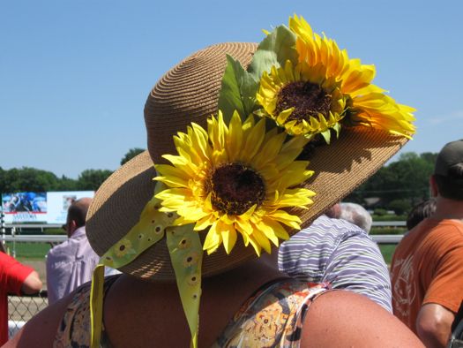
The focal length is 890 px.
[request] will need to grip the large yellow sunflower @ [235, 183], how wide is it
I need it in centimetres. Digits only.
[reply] 17.7
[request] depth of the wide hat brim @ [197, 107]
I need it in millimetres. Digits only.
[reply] 1030
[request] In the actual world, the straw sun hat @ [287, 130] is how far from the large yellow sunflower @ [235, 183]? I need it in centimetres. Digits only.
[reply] 8.4
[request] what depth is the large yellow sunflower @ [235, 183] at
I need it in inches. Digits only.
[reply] 39.5
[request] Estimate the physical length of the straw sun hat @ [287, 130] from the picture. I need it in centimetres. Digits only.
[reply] 38.4
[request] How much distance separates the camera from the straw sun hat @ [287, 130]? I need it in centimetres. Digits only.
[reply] 100.4
